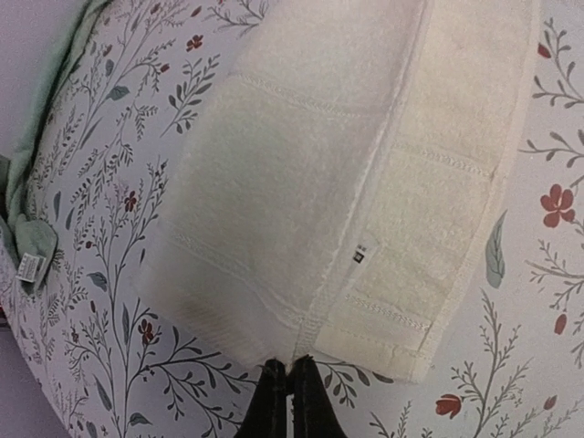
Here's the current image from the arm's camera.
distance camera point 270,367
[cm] 8.4 centimeters
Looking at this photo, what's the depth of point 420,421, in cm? 10.8 centimeters
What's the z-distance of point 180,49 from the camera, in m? 0.210 meters
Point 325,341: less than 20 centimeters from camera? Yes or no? Yes
